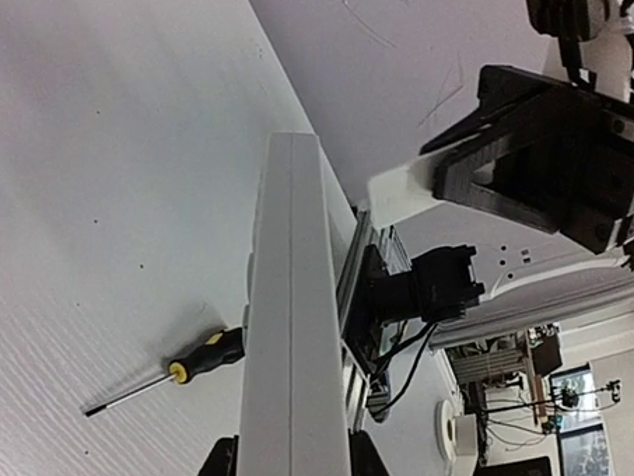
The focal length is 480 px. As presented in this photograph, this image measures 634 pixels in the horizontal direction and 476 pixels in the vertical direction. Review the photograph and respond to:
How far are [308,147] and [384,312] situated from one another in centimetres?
46.6

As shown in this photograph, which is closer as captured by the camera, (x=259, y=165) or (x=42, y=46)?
(x=42, y=46)

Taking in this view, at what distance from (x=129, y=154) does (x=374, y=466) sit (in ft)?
0.97

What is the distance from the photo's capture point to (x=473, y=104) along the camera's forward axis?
0.64 m

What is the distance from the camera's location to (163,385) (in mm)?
293

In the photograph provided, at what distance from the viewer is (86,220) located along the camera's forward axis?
26.9 centimetres

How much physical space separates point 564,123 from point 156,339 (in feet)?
0.89

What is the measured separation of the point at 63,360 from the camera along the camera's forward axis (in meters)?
0.23

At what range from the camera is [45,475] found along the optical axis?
0.20 metres

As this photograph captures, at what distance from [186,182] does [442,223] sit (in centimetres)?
49.8

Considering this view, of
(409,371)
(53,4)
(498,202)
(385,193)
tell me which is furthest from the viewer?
(409,371)

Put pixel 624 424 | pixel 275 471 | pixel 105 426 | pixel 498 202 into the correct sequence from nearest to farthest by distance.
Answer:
pixel 275 471 → pixel 498 202 → pixel 105 426 → pixel 624 424

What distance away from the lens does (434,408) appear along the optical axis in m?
0.81

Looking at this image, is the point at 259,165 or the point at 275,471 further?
the point at 259,165

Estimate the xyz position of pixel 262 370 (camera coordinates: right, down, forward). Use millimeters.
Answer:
(-10, 26, 90)

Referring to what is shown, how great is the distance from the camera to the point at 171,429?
28.8 cm

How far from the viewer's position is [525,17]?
21.85 inches

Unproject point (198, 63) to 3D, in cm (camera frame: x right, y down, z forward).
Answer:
(-11.4, -16.9, 43.1)

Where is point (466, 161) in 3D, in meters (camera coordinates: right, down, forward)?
(0.058, -0.029, 0.177)

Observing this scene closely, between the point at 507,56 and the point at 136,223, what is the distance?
21.07 inches

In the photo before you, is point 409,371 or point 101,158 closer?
point 101,158

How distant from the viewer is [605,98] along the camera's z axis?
0.19 meters

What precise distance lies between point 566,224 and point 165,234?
10.33 inches
